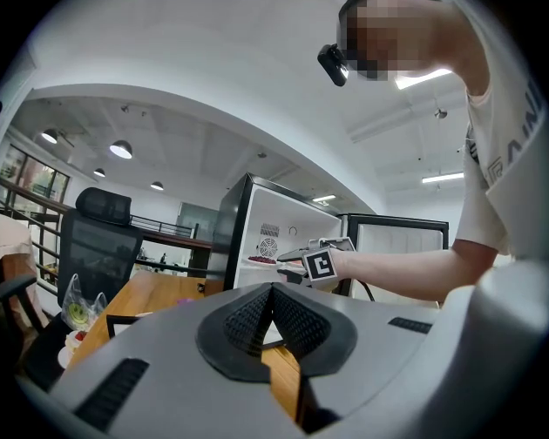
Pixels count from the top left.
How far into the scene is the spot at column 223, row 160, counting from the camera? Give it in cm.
309.5 cm

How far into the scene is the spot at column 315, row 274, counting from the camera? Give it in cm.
21.9 cm

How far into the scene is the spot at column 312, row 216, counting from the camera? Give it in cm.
46.5 cm

